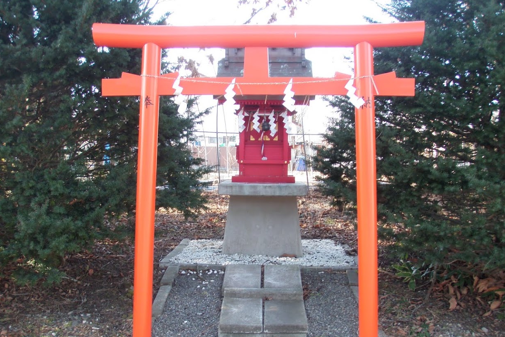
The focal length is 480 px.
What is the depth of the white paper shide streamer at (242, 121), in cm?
616.4
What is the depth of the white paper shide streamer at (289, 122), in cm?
546.9
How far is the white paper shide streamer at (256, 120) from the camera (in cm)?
612.5
